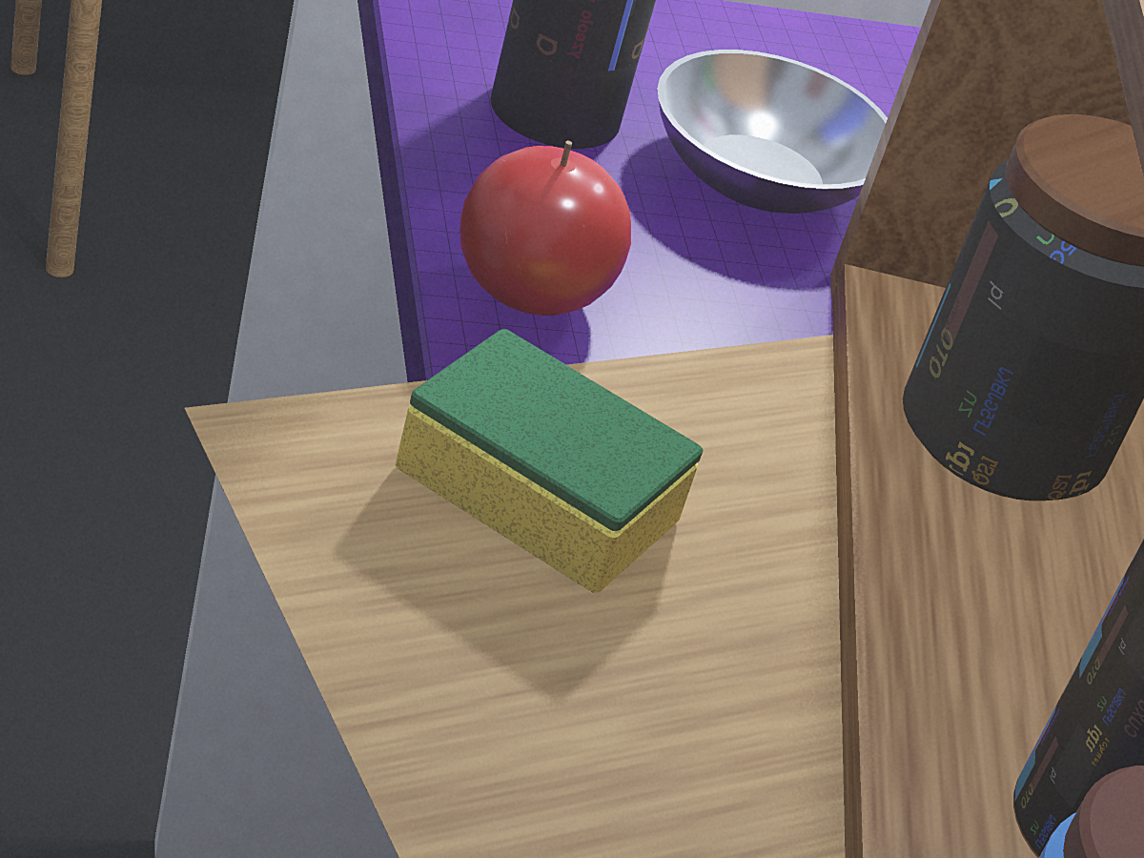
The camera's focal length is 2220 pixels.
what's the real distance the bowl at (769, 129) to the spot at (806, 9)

around 30.7 cm

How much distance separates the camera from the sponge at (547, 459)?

around 75.1 cm

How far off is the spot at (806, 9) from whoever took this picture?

around 129.9 cm

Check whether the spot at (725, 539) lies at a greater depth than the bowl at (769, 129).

no

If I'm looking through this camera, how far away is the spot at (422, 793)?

around 67.2 cm

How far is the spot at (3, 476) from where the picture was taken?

around 200.6 cm

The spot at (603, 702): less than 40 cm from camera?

no

